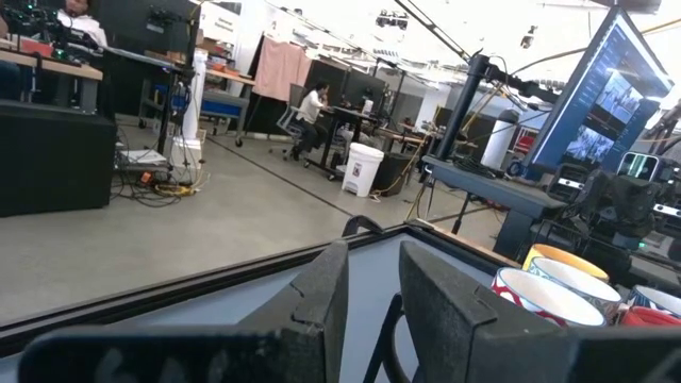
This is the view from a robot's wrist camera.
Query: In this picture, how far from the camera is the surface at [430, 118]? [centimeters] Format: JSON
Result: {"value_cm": 498.3}
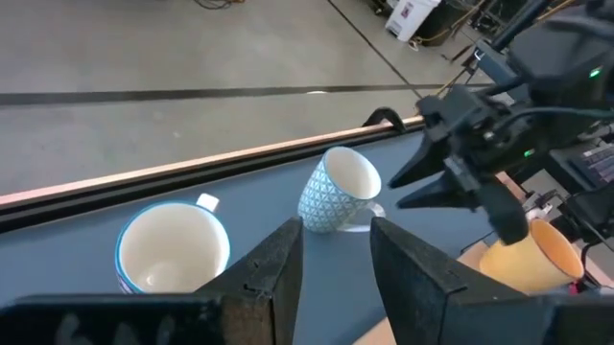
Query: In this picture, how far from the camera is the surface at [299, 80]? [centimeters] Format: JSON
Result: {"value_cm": 210.6}
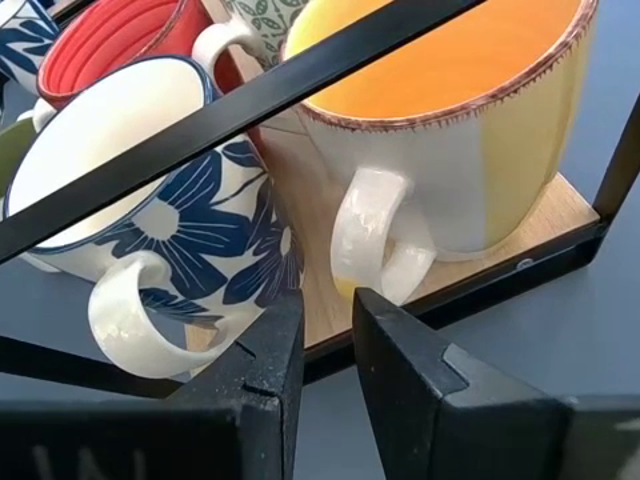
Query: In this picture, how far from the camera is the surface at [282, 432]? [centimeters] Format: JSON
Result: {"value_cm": 6.3}
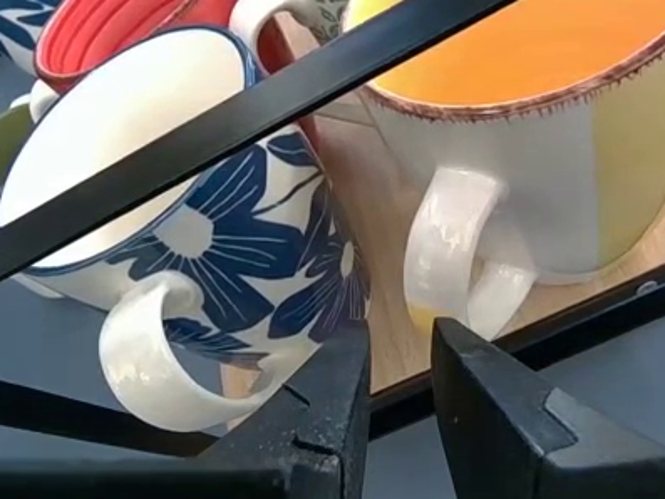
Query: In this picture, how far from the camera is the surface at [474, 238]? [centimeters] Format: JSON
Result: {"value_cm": 14.3}
